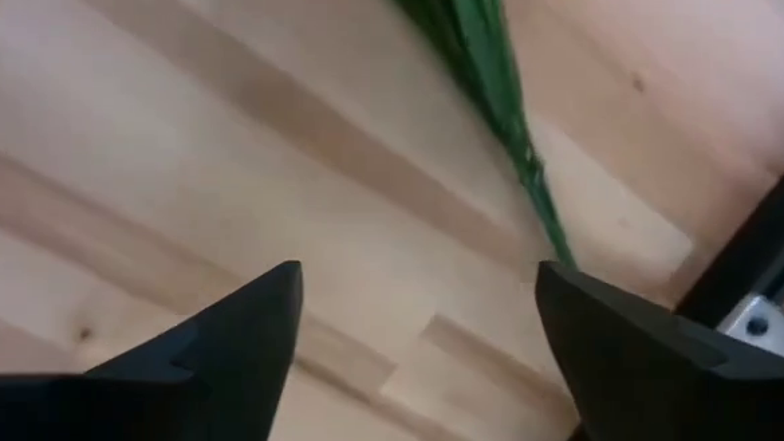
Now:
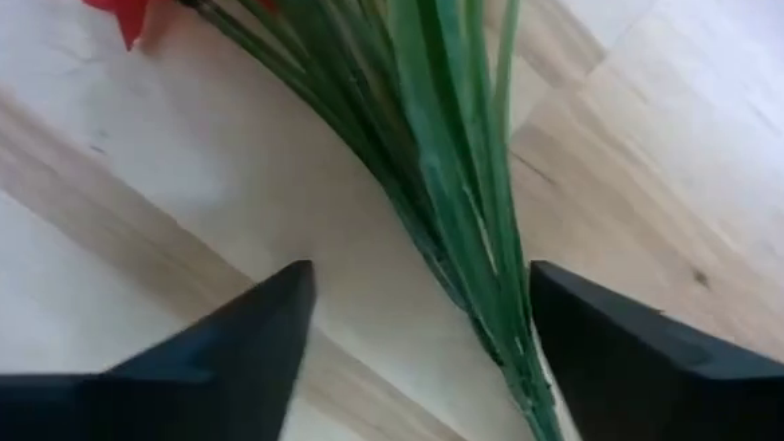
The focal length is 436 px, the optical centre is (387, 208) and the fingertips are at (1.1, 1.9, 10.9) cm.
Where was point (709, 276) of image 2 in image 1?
[644, 82]
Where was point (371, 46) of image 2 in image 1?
out of view
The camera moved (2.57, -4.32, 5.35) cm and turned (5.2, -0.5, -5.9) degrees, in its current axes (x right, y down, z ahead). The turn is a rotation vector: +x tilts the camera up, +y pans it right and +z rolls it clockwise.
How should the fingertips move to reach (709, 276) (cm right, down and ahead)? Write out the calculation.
Match in image 1: (644, 82)
Lens distortion: small
With the camera's turn undone = (644, 82) rotated by (-5.2, 0.5, 5.9) degrees = (654, 150)
Parallax in y = 150 - 276 = -126 px
Pixels from centre = 150 - 208 = -58 px
Depth = (focal length * move down - pixels from centre * move ahead) / parallax = (436 * (-4.32) - (-58) * 5.35) / (-126) = (-1883.52 - (-310.3)) / (-126) = -1573.22 / (-126) = 12.5 cm
Right of the camera ~ 9.4 cm
Down from the camera ~ 2.0 cm
Offset = (right, down, depth) - fingertips = (9.4, 2.0, 12.5) - (1.1, 1.9, 10.9) = (8.3, 0.1, 1.6) cm
Is that point where the fingertips would close? no
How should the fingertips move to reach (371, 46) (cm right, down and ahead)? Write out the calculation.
Match in image 1: out of view, so can't triangulate
Depth ~ 9.4 cm
Right of the camera = (x - centre x) * depth / focal length = (371 - 387) * 9.4 / 436 = -0.3 cm
Down from the camera = (y - centre y) * depth / focal length = (46 - 208) * 9.4 / 436 = -3.5 cm
Offset = (right, down, depth) - fingertips = (-0.3, -3.5, 9.4) - (1.1, 1.9, 10.9) = (-1.4, -5.4, -1.5) cm
Is that point where the fingertips would close? no
